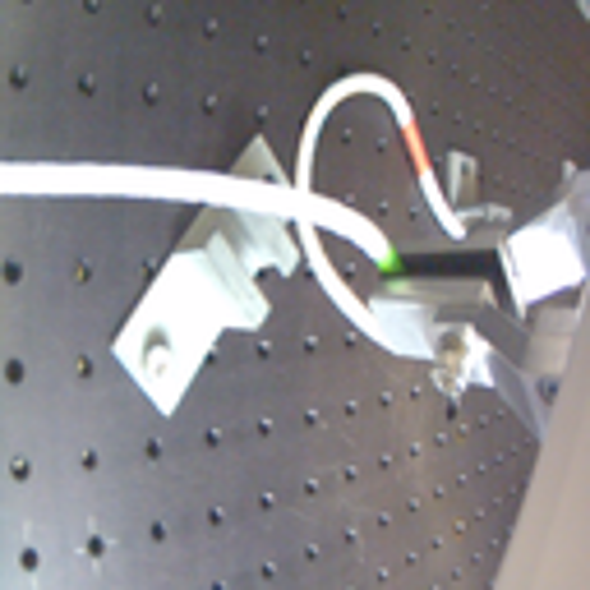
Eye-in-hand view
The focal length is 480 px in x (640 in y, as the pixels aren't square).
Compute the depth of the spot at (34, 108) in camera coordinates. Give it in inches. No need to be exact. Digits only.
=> 6
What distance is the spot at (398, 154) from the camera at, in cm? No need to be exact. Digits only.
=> 25
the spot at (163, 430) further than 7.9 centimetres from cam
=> Yes
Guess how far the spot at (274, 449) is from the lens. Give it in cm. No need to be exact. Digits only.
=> 20
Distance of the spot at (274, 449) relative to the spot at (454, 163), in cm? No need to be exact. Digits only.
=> 17
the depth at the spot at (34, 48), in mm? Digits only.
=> 144
